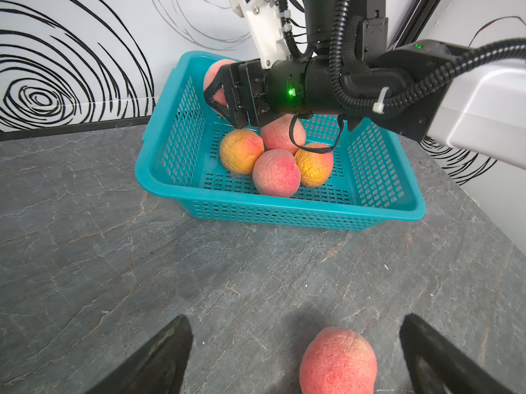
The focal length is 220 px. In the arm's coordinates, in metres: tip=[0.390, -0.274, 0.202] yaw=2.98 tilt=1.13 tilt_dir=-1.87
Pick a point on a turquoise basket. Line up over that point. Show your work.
Turquoise basket: at (282, 201)
Going straight down, the gripper lands at: (246, 355)
Error right in the image ≈ 0.012 m
Error up in the image ≈ 0.127 m
Image right, in the arm's axes = (cos(yaw), sin(yaw)) = (cos(2.98), sin(2.98)) = (-0.987, 0.161)
Image up, in the arm's axes = (-sin(yaw), cos(yaw)) = (-0.161, -0.987)
Move = error right · image right + error up · image up = 0.012 · (-0.987, 0.161) + 0.127 · (-0.161, -0.987) = (-0.032, -0.123) m
New position = tip + move = (0.390, -0.274) + (-0.032, -0.123) = (0.358, -0.397) m
Length of the move = √((-0.032)² + (-0.123)²) = 0.127 m
Lined up to begin with (within 0.02 m)? 0.127 ≥ 0.02, so no
